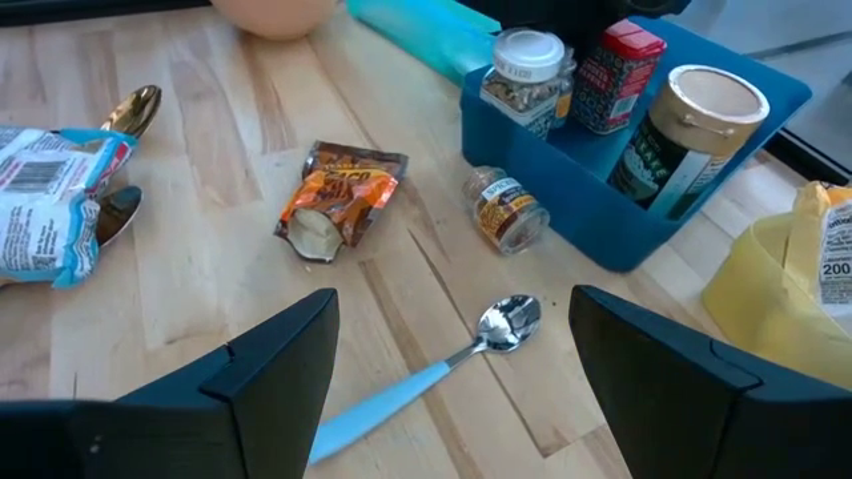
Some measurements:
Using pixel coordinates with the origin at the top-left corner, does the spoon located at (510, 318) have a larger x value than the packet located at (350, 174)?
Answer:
yes
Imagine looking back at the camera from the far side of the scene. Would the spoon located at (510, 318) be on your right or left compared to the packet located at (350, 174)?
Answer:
left
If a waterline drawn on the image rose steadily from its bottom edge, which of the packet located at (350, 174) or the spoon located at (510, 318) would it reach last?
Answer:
the packet
